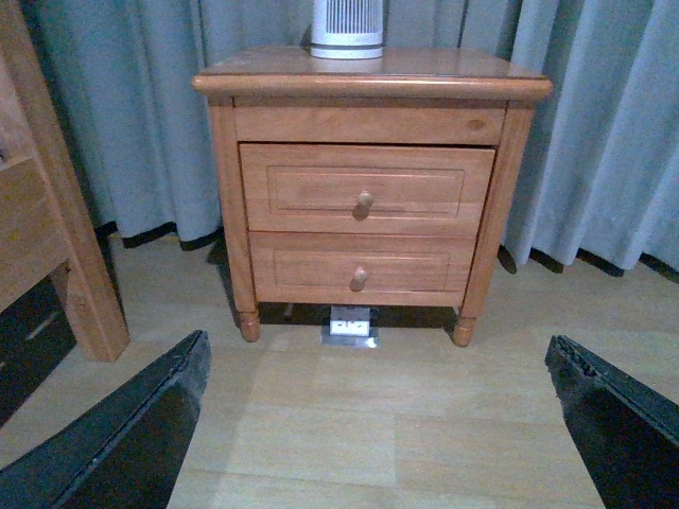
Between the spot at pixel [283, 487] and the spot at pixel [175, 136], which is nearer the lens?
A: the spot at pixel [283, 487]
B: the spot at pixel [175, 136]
A

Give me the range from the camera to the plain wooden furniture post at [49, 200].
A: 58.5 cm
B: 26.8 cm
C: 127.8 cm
A

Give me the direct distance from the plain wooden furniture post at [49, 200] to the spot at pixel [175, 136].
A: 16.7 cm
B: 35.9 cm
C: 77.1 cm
B

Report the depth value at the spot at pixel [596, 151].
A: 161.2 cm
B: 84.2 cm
B

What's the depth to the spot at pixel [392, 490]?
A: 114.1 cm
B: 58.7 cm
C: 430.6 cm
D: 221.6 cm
B

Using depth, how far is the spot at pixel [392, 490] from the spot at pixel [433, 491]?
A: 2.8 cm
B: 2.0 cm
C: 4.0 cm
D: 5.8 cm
D

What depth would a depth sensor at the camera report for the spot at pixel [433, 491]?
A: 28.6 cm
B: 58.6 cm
B

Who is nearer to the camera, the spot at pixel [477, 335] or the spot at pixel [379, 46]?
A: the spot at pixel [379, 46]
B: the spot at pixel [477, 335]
A

